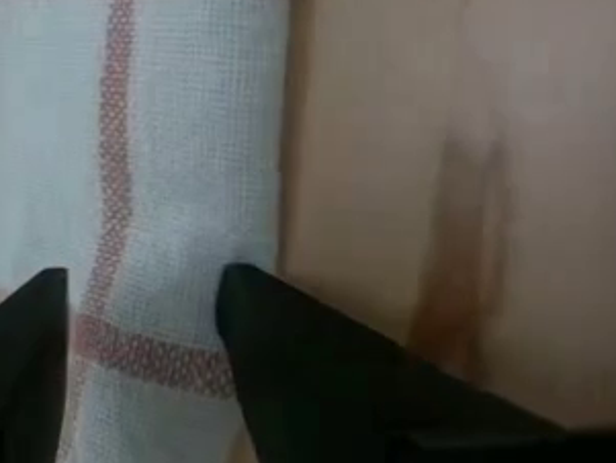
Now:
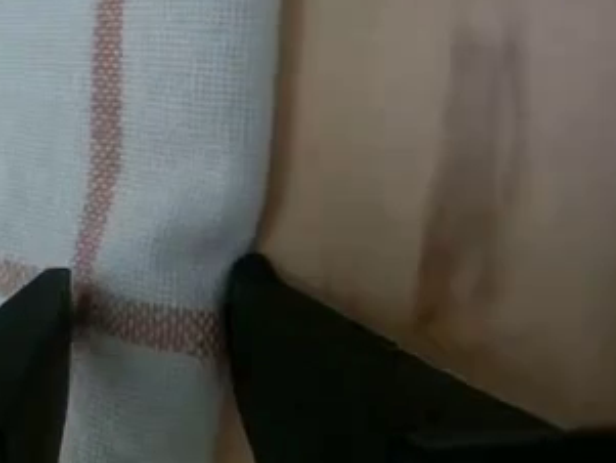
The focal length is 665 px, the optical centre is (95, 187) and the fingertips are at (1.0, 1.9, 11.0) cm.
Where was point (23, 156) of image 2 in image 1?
[37, 196]
